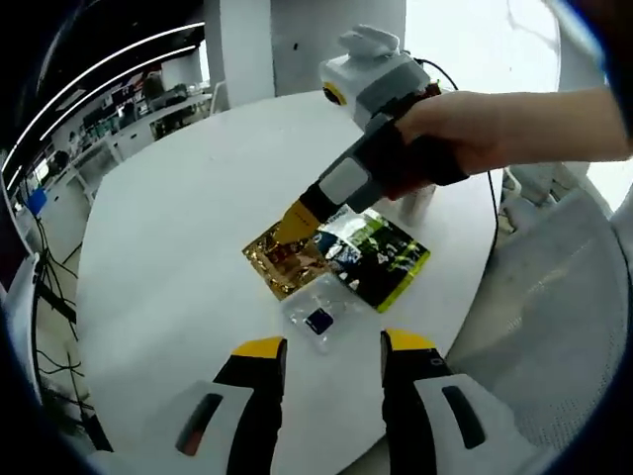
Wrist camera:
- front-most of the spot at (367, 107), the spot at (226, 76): the spot at (367, 107)
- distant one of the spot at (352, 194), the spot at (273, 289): the spot at (273, 289)
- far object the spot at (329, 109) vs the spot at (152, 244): the spot at (329, 109)
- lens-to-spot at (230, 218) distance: 30.7 cm
